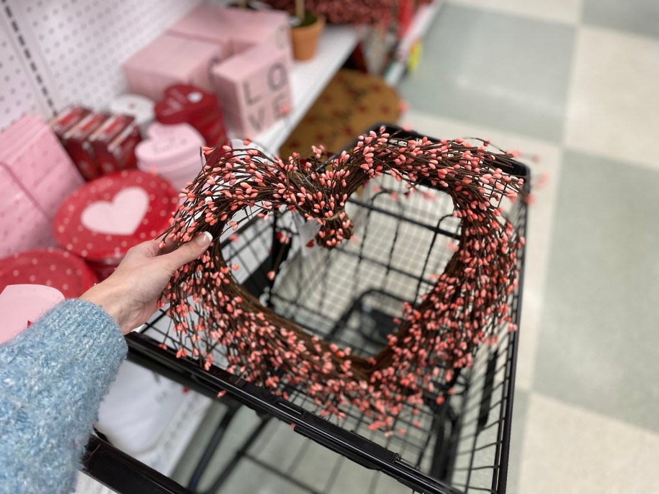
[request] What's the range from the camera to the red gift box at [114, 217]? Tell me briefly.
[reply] Somewhere near 35 inches.
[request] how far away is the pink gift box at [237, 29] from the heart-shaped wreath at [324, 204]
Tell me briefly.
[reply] Straight line: 25 inches.
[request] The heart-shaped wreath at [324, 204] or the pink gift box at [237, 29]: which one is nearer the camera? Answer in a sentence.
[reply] The heart-shaped wreath is in front.
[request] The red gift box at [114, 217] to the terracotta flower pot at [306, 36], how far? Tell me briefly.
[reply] Straight line: 23 inches.
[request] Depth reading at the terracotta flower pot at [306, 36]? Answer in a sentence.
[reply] The terracotta flower pot at [306, 36] sits about 50 inches away.
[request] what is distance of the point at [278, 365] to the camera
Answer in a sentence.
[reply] I'd estimate 30 inches.
